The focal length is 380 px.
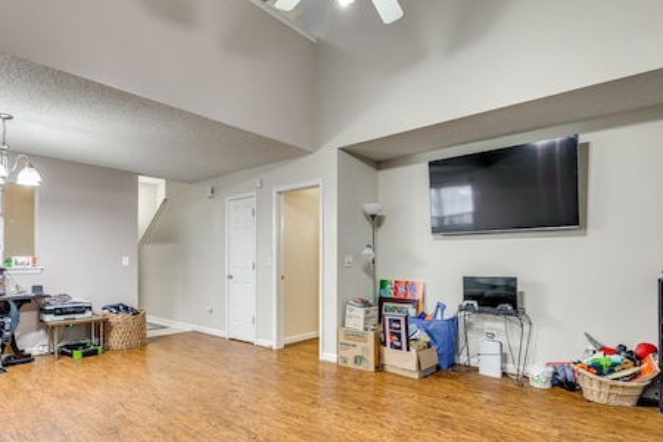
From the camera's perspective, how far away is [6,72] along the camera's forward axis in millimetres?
2947

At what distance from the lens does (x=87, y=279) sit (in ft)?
17.5

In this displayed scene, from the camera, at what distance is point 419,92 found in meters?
3.96

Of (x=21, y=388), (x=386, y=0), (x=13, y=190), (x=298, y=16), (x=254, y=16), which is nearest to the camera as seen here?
(x=386, y=0)

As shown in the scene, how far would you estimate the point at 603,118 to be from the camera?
3570mm

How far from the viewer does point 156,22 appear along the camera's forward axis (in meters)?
3.45

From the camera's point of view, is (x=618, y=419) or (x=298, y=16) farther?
(x=298, y=16)

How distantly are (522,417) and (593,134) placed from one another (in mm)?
2637

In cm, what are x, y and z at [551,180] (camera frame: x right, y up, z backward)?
(208, 37, -362)

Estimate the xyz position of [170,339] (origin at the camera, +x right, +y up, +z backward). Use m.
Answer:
(-2.40, -1.78, -5.62)

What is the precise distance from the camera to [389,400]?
315 cm

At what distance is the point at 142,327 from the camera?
17.0ft

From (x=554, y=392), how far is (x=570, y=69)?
2728 mm

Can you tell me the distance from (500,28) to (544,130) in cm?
109

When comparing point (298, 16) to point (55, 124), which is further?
point (298, 16)

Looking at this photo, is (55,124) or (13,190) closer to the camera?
(55,124)

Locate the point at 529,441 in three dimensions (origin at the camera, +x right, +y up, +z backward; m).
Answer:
(1.31, -1.46, -2.37)

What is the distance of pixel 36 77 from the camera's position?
9.85 feet

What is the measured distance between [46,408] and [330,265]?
9.55 ft

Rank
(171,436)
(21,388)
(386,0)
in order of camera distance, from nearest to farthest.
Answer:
(171,436) → (386,0) → (21,388)

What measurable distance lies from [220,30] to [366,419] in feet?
12.4

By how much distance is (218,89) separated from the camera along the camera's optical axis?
3894 millimetres

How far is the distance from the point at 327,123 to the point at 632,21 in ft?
9.63
